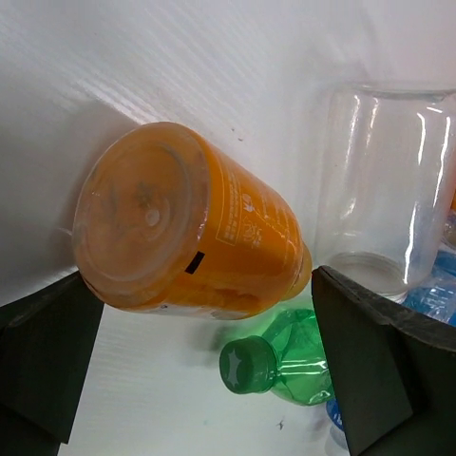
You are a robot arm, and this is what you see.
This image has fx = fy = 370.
Prompt: As the camera sees it, how much left or right, up or down, and forward or back does the green plastic bottle seen at [282, 361] need to travel to get to the orange bottle seen at [180, 233]? (in cm) No need to be exact. Use signs: + is left and up and forward.
Response: [+5, +8, -12]

Prompt: width of the orange bottle seen at [180, 233] more than 4 cm? (yes/no)
Response: Yes

